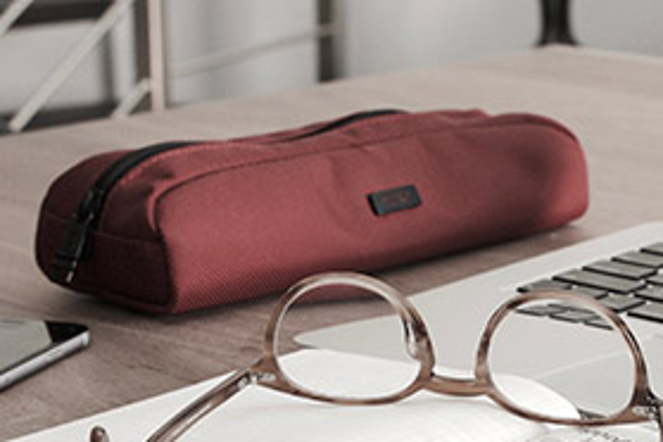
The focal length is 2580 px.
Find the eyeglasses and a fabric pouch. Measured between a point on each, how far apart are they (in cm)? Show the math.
Eyeglasses: pixel (428, 381), depth ≈ 85.1 cm
Fabric pouch: pixel (302, 205), depth ≈ 106.0 cm
Difference across the image ≈ 9.3 cm
Depth difference = 106.0 - 85.1 = 20.9 cm
Distance = √(difference across the image² + depth difference²) = √(9.3² + 20.9²) = 22.9 cm
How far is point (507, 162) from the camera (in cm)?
114.7
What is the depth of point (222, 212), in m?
1.026
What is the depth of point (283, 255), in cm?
104.8
